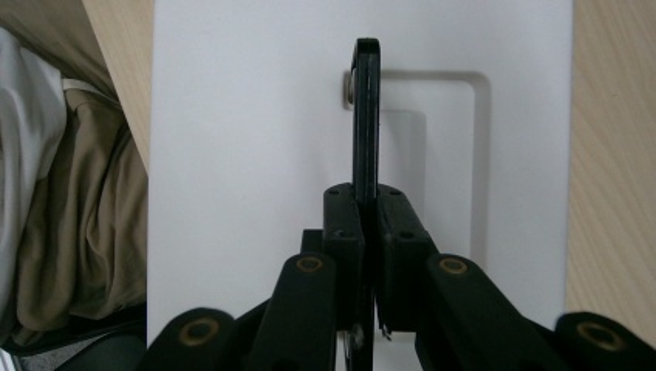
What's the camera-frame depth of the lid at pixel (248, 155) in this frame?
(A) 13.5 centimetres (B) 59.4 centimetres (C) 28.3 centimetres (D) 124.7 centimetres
A
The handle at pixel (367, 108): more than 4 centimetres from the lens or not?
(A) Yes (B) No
A
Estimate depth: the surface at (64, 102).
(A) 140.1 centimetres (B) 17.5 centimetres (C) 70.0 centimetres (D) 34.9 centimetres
D
